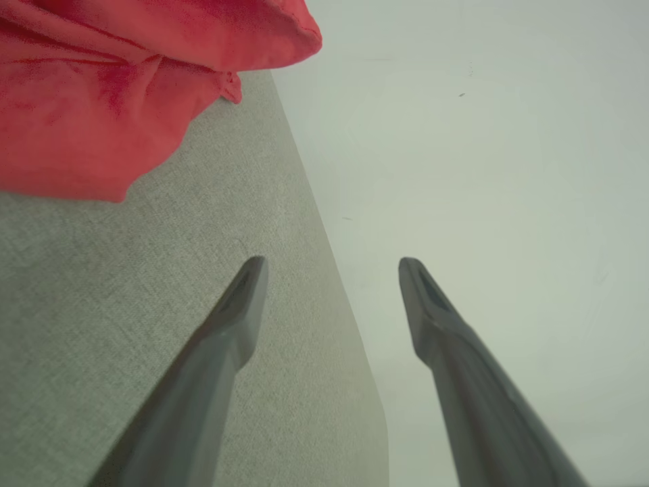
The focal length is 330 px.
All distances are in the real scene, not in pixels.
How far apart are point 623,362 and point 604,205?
0.491 meters

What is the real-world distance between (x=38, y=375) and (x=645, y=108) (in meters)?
0.799

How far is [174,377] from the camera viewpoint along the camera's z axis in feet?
0.209

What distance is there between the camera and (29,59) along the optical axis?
9.5 centimetres

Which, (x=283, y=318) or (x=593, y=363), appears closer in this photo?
(x=283, y=318)

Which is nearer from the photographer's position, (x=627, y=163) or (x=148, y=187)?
(x=148, y=187)

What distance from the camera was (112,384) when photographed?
12.7 centimetres

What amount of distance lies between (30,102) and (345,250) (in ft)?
2.105

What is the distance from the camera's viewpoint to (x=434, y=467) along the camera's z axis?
119.0 centimetres

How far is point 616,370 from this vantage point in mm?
817

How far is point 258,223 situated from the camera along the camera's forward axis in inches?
9.96

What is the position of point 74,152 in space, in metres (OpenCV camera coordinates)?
(-0.085, -0.031, 0.108)

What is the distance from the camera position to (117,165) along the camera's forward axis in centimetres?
12.3

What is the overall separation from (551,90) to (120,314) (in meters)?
0.662

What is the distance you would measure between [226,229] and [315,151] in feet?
1.422

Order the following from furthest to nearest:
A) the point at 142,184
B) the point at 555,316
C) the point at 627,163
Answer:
the point at 555,316, the point at 627,163, the point at 142,184

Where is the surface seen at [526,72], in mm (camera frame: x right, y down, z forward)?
(322, -273, 516)

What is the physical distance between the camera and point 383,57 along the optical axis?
0.525 meters

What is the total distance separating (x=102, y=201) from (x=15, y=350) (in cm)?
6.4

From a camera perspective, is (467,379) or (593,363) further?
(593,363)

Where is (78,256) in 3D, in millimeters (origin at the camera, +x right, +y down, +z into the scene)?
(-95, 5, 122)

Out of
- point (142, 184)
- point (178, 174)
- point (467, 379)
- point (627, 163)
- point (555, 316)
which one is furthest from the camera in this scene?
point (555, 316)

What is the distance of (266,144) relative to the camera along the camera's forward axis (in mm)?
293
